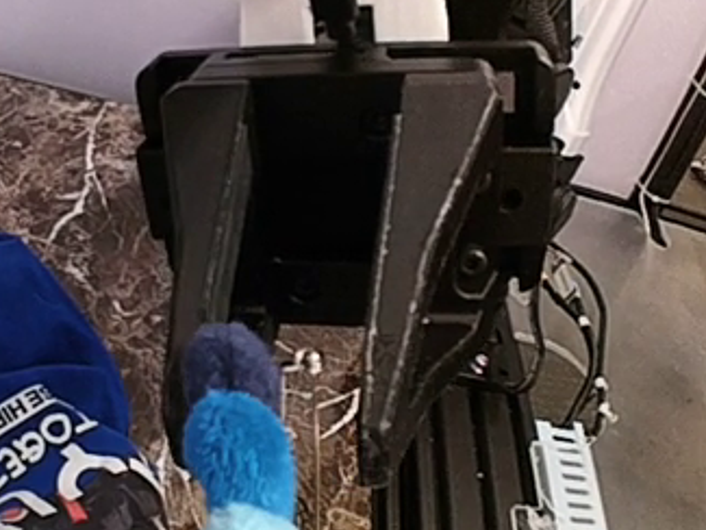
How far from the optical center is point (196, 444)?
8.4cm

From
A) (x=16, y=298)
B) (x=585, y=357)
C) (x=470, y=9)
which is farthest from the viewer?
(x=585, y=357)

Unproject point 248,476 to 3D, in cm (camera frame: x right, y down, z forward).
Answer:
(-1.1, 2.4, 8.0)

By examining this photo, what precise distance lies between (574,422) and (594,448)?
0.024 metres

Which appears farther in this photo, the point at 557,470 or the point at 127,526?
the point at 557,470

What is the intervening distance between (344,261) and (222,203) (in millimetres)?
53

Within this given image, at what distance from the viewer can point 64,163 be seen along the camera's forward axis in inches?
21.12

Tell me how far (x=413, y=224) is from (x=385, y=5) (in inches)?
3.99

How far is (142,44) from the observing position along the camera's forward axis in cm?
65.4

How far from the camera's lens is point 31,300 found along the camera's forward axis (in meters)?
0.375

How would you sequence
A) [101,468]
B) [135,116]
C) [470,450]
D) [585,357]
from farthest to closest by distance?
[135,116]
[585,357]
[470,450]
[101,468]

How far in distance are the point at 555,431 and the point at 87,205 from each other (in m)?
0.364

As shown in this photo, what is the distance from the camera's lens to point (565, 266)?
2.027 feet

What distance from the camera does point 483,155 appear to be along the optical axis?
0.143 meters

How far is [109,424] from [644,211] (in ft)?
1.986

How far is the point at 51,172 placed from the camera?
0.523 metres

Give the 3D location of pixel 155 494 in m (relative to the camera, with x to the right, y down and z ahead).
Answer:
(-0.082, 0.100, 0.305)

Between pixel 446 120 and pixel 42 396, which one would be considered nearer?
pixel 446 120

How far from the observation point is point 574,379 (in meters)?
0.539

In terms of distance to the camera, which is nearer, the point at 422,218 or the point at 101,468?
the point at 422,218

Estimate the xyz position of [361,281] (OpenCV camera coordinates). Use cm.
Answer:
(0.2, 0.4, 18.4)

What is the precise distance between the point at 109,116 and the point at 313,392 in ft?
1.032

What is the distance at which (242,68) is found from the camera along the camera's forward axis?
0.167 meters
